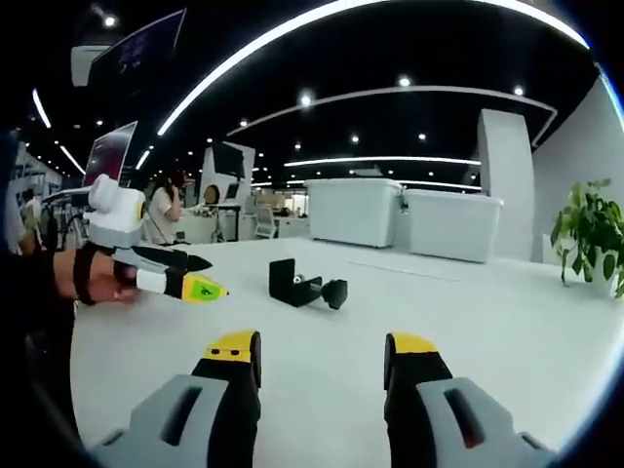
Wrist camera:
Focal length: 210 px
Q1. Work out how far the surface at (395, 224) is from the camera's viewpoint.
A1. 856 millimeters.

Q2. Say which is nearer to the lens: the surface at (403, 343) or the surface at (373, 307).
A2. The surface at (403, 343).

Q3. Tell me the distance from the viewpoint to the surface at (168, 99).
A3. 2162 millimeters.

